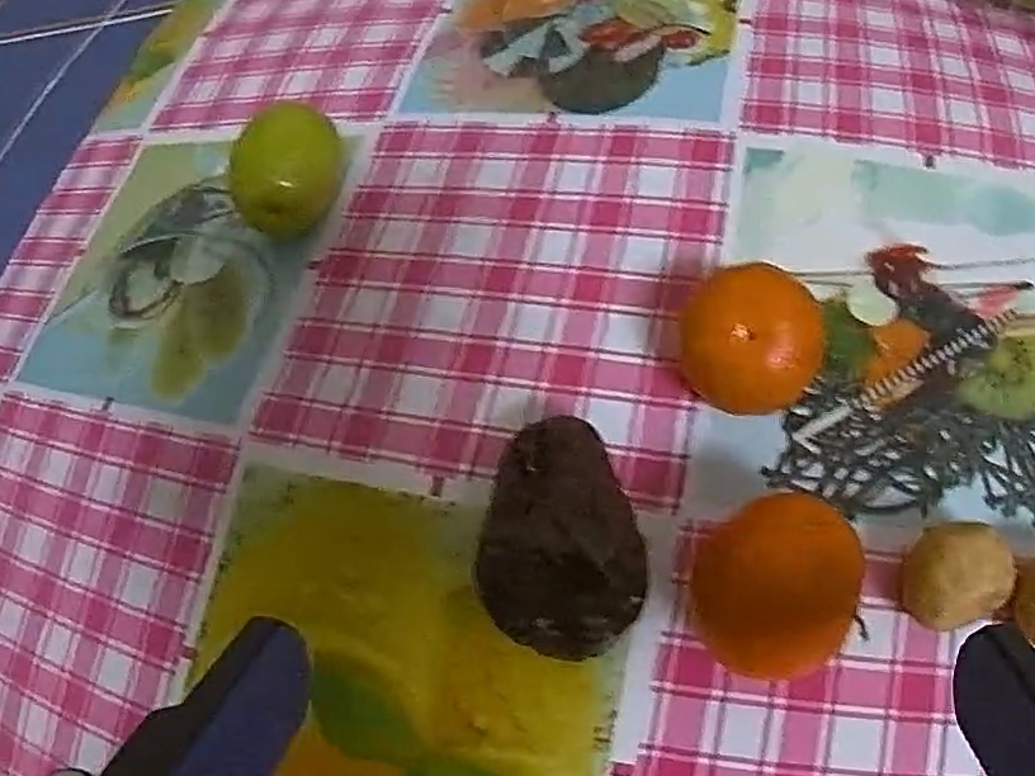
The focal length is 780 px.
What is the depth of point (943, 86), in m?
0.243
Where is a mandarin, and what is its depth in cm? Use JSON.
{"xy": [778, 582], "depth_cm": 14.5}
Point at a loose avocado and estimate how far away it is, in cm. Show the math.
Location: (562, 544)
Opposite edges: (485, 517), (648, 559)
Size in the image = √((648 - 485)² + (559 - 517)²) = 168 px
True size ≈ 3.7 cm
Distance from the camera = focal length × true size / size in the image = 780 × 3.7 / 168 = 17.2 cm
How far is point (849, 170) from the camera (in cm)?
23.0
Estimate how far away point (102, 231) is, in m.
0.257
